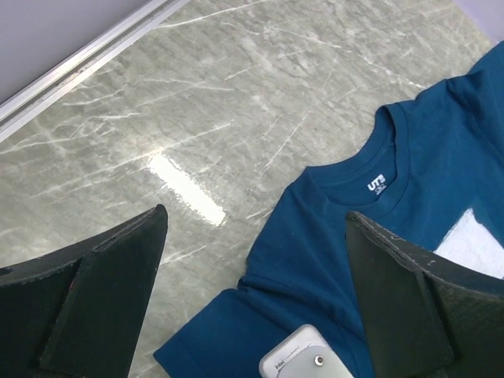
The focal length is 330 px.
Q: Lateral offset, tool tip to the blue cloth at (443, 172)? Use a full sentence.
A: Taken left-right from the claw, the blue cloth at (443, 172) is located 225mm to the right.
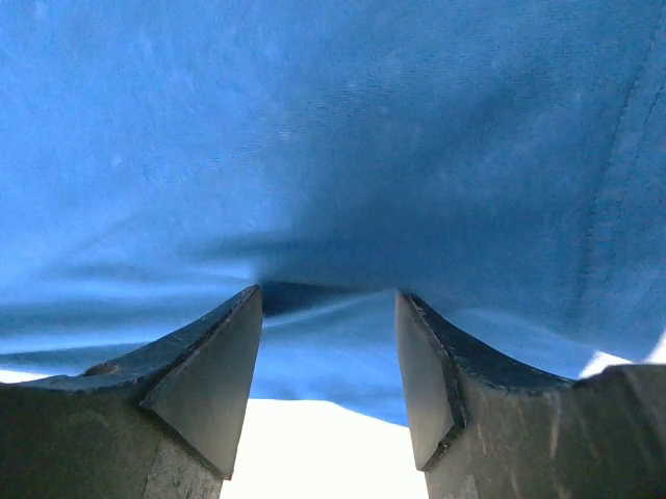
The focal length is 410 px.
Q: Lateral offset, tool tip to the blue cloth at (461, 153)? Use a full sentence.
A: Taken left-right from the claw, the blue cloth at (461, 153) is located 43mm to the right.
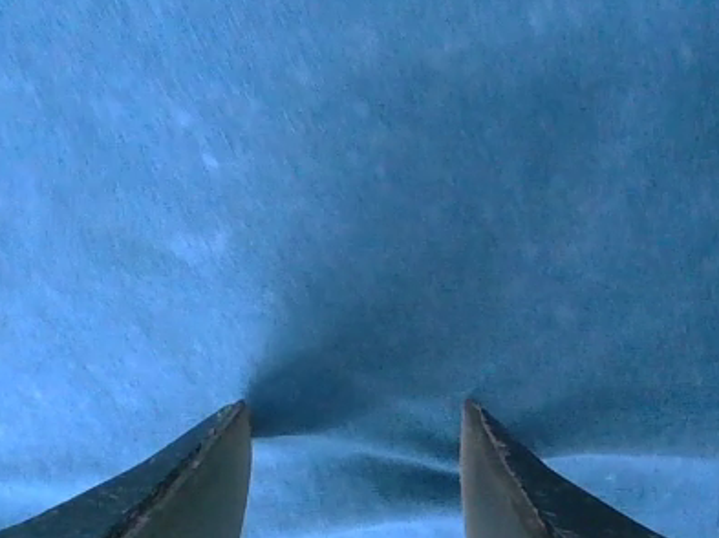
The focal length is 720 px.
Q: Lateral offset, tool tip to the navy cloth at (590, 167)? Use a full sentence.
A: Taken left-right from the claw, the navy cloth at (590, 167) is located 40mm to the right.
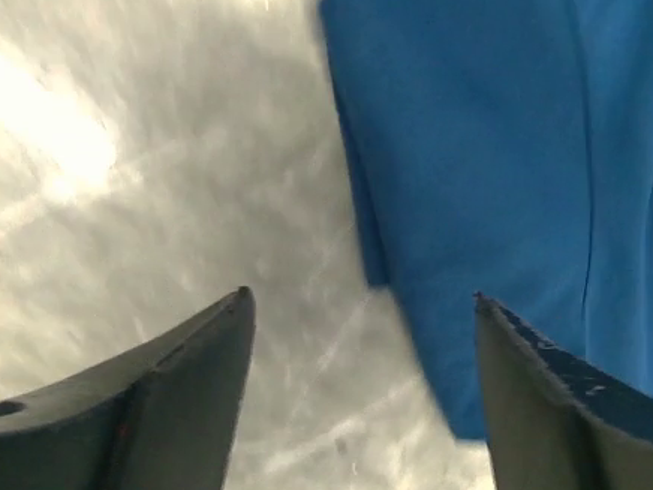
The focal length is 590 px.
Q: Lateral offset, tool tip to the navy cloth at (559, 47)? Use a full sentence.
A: Taken left-right from the claw, the navy cloth at (559, 47) is located 66mm to the right.
